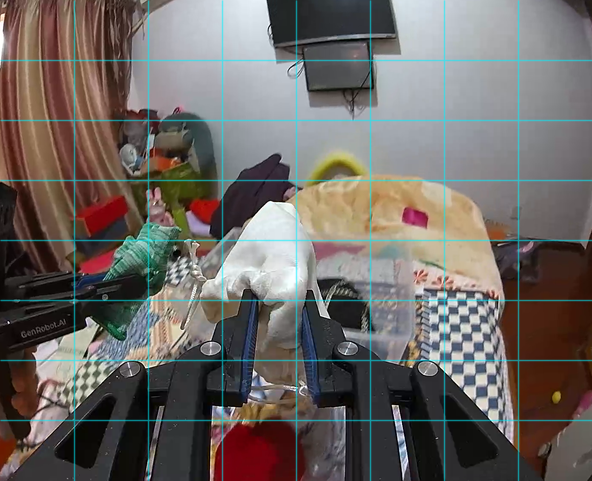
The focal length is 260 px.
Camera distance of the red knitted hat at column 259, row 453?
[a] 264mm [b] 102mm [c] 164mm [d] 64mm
c
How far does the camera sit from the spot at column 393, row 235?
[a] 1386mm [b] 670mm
b
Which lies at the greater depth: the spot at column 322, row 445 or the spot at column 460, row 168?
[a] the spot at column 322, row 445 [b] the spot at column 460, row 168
b
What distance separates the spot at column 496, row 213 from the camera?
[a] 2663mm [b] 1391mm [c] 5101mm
b
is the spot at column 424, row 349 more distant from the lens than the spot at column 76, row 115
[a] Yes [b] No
b
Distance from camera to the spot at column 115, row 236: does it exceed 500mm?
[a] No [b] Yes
b
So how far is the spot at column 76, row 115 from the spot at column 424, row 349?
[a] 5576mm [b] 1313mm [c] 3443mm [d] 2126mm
d
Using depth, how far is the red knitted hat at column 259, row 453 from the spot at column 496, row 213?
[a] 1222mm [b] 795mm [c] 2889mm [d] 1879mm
d
